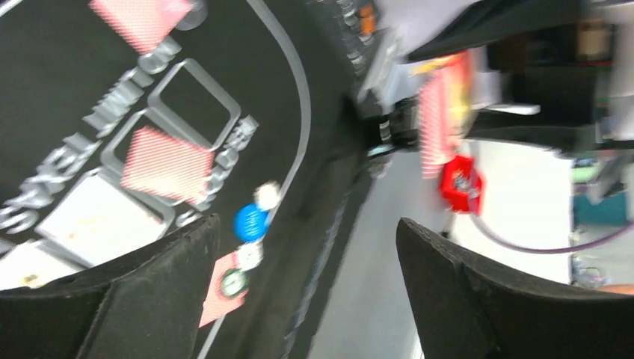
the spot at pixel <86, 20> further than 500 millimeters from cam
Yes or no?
No.
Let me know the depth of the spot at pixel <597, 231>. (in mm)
The spot at pixel <597, 231> appears at a camera distance of 2283 millimeters.
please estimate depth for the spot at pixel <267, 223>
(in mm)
In this image, the depth of the spot at pixel <267, 223> is roughly 464 millimeters.
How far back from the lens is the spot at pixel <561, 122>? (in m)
Measured from the camera, the spot at pixel <561, 122> is 0.240 meters away.
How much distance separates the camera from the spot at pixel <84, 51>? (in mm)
The z-distance from the camera to the spot at pixel <84, 51> is 305 millimeters.
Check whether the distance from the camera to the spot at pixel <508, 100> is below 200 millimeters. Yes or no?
No.
